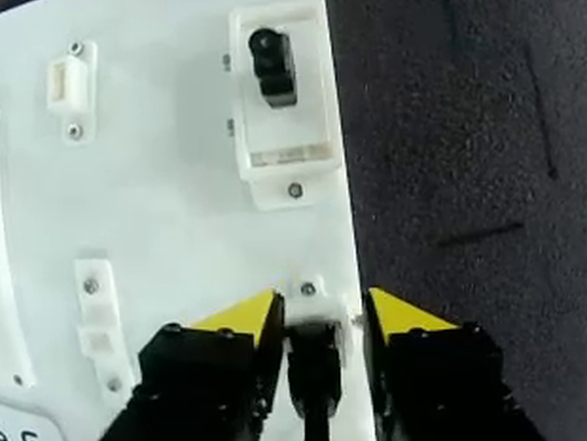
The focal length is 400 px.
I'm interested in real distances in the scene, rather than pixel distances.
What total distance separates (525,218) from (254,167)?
0.104 meters

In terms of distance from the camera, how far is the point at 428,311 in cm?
14.1

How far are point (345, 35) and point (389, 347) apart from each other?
108mm

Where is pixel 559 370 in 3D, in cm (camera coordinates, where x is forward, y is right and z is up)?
(14.2, 11.4, -7.3)

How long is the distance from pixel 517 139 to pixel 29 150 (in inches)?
7.57

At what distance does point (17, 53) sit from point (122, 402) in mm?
147

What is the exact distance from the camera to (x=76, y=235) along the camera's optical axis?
135 millimetres

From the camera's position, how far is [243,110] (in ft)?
0.359

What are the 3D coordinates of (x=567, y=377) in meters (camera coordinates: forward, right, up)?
(0.142, 0.119, -0.079)

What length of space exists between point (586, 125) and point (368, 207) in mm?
102

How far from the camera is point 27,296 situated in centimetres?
13.7

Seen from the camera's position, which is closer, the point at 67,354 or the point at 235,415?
the point at 235,415

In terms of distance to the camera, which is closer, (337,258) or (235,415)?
(235,415)

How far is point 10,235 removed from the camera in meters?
0.136

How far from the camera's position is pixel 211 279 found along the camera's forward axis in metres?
0.134

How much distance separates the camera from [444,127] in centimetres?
13.6

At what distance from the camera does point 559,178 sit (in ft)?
0.445

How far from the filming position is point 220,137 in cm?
13.0

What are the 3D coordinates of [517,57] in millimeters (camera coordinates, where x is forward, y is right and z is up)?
(132, 89, 63)

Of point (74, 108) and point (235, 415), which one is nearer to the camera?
point (235, 415)
